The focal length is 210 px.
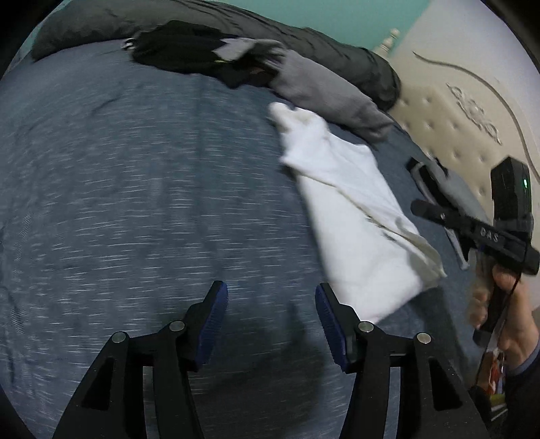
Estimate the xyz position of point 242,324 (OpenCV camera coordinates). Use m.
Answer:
(-0.022, 0.073, 0.149)

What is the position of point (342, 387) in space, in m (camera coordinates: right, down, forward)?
(0.066, 0.145, 0.142)

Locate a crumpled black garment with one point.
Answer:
[189,47]

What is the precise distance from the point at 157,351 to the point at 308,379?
5.24 inches

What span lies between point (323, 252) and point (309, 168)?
4.25 inches

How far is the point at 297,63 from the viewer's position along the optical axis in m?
0.38

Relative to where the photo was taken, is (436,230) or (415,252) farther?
(436,230)

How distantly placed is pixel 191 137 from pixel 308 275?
205 millimetres

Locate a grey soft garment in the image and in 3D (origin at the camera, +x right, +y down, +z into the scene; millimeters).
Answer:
[323, 94], at (126, -319, 410)

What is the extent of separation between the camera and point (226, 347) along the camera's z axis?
0.439 feet

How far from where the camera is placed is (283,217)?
0.22m

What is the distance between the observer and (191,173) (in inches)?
7.69

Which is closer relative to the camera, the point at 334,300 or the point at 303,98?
the point at 334,300

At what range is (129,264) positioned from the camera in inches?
5.10

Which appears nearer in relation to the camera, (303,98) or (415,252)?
(415,252)

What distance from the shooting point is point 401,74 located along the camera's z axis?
2.313ft

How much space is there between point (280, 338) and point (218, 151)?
0.681ft

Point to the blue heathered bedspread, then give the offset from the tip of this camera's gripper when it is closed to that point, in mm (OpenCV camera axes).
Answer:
(134, 188), offset (-123, -71, 27)

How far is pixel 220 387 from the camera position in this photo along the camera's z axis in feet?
0.37

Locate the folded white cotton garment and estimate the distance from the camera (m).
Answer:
[347,216], 0.229 m

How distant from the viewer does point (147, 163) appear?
17.6cm

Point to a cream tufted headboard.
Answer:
(455,111)

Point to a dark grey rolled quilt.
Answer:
(303, 36)
